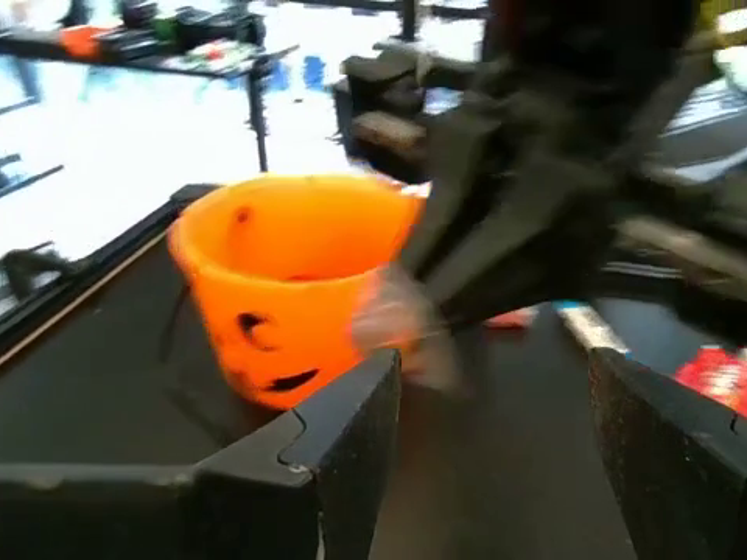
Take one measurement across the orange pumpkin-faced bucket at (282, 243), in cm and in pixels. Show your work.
Real span ≈ 17.8 cm
Edges: (230, 383), (311, 178)
Apparent span = √((311 - 230)² + (383 - 178)²) = 220 px
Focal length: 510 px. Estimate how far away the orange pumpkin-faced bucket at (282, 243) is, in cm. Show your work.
Depth = focal length · real span / apparent span = 510 · 17.8 / 220 = 41.3 cm
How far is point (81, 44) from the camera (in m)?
1.683
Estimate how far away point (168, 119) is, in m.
3.417
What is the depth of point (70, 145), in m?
3.004
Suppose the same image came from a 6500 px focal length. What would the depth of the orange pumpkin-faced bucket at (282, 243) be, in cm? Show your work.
Depth = focal length · real span / apparent span = 6500 · 17.8 / 220 = 525.9 cm
